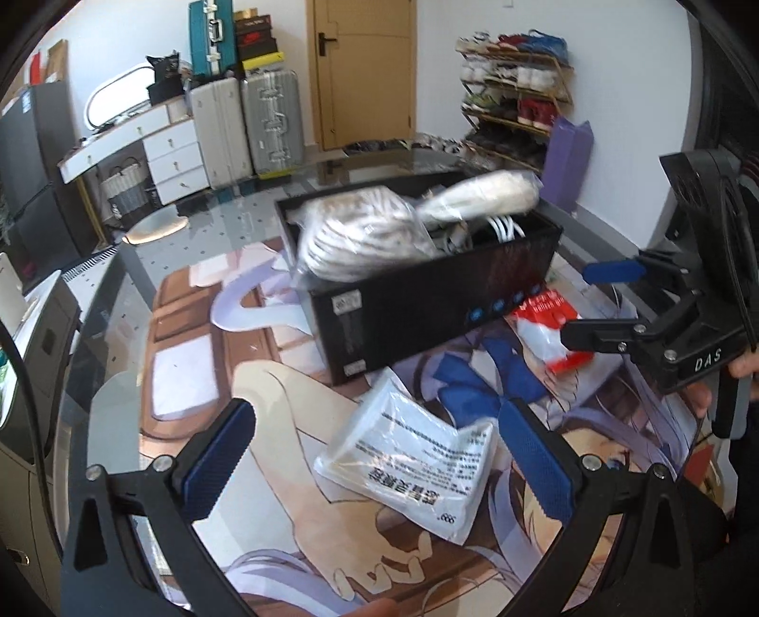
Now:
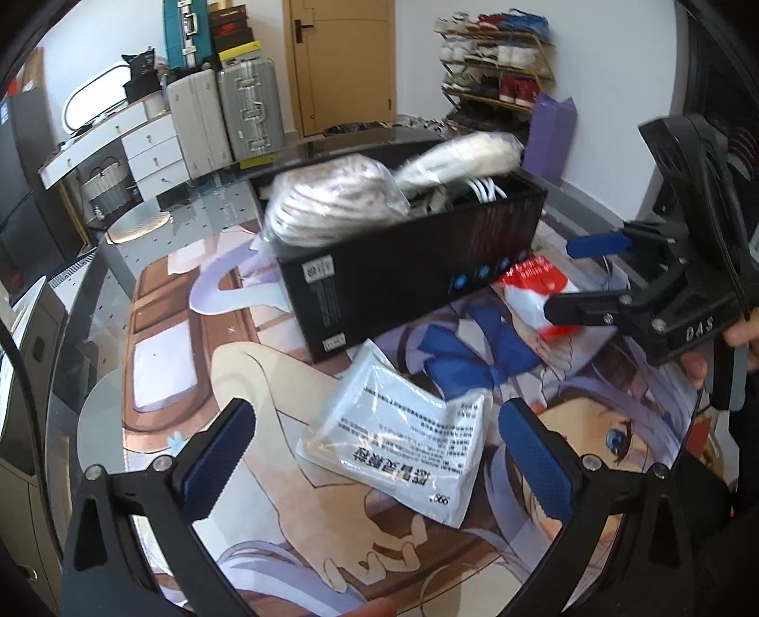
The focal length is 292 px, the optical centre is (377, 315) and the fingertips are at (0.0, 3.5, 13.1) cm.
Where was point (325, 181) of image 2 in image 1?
[356, 218]
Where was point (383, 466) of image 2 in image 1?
[396, 486]
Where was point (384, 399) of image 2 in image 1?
[400, 424]
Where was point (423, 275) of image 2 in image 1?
[442, 309]
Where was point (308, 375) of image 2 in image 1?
[328, 397]
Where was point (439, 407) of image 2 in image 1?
[451, 434]
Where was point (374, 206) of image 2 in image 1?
[401, 245]
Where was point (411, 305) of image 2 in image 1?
[428, 335]
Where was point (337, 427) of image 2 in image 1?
[355, 448]
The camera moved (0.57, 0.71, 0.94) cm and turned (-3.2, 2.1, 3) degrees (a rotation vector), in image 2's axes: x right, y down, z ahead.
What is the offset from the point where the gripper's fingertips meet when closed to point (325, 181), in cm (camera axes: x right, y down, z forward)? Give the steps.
Same point in image 1: (356, 218)
Lens distortion: too large to triangulate
Depth by eye ~ 11.2 cm
Right of the camera ~ -2.2 cm
Down from the camera ~ -5.6 cm
From the fingertips = (right, down, depth) - fingertips = (-2.2, -5.6, 11.2) - (0.0, 3.5, 13.1) = (-2.2, -9.1, -1.9) cm
Between the fingers? no
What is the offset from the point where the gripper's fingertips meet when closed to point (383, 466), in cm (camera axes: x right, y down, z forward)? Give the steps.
Same point in image 1: (396, 486)
Lens distortion: too large to triangulate
Depth by eye ~ 11.6 cm
Right of the camera ~ 0.2 cm
Down from the camera ~ 6.6 cm
From the fingertips = (right, down, depth) - fingertips = (0.2, 6.6, 11.6) - (0.0, 3.5, 13.1) = (0.2, 3.1, -1.5) cm
Between the fingers? no
